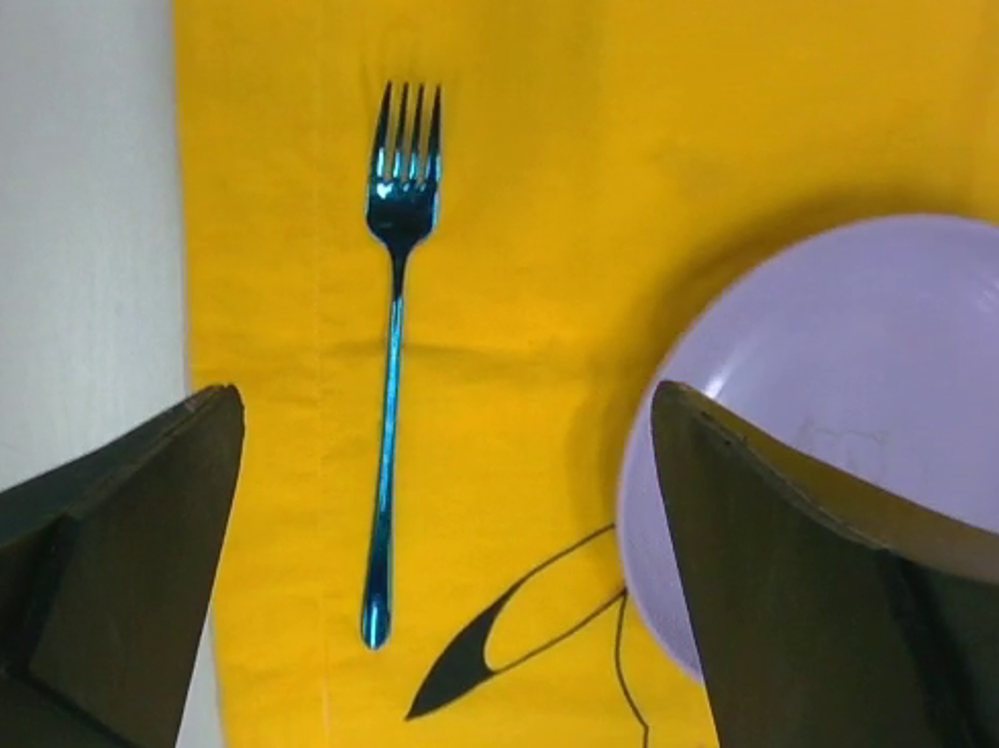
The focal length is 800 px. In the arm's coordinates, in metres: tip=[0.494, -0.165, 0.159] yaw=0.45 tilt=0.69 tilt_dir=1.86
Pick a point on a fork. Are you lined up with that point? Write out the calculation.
Fork: pixel (396, 361)
Where the gripper would land if it went straight down: (398, 289)
Error right in the image ≈ -0.001 m
Error up in the image ≈ -0.026 m
Image right, in the arm's axes = (cos(yaw), sin(yaw)) = (cos(0.45), sin(0.45)) = (0.900, 0.435)
Image up, in the arm's axes = (-sin(yaw), cos(yaw)) = (-0.435, 0.900)
Move = error right · image right + error up · image up = -0.001 · (0.900, 0.435) + (-0.026) · (-0.435, 0.900) = (0.010, -0.024) m
Goal = tip + move = (0.494, -0.165) + (0.010, -0.024) = (0.504, -0.189) m
Length of the move = √(0.010² + (-0.024)²) = 0.026 m
Lined up (within 0.02 m)? 0.026 ≥ 0.02, so no
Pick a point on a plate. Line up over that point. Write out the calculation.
Plate: pixel (887, 402)
Where the gripper would land if it went straight down: (398, 289)
Error right in the image ≈ 0.182 m
Error up in the image ≈ -0.048 m
Image right, in the arm's axes = (cos(yaw), sin(yaw)) = (cos(0.45), sin(0.45)) = (0.900, 0.435)
Image up, in the arm's axes = (-sin(yaw), cos(yaw)) = (-0.435, 0.900)
Move = error right · image right + error up · image up = 0.182 · (0.900, 0.435) + (-0.048) · (-0.435, 0.900) = (0.185, 0.036) m
Goal = tip + move = (0.494, -0.165) + (0.185, 0.036) = (0.679, -0.129) m
Length of the move = √(0.185² + 0.036²) = 0.188 m
Lined up already (within 0.02 m)? 0.188 ≥ 0.02, so no
